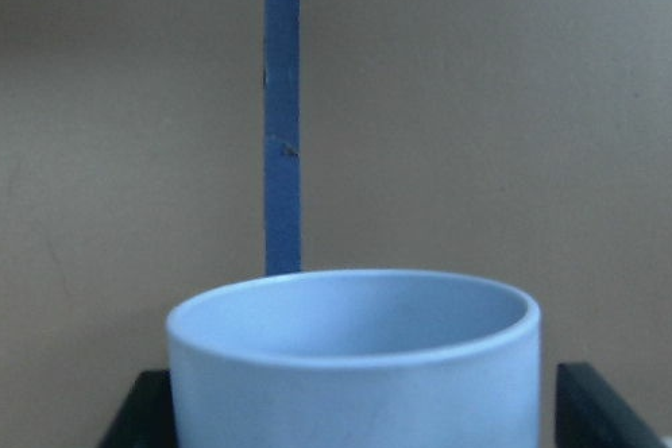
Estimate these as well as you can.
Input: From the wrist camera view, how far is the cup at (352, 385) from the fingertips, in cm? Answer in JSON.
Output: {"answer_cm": 5}
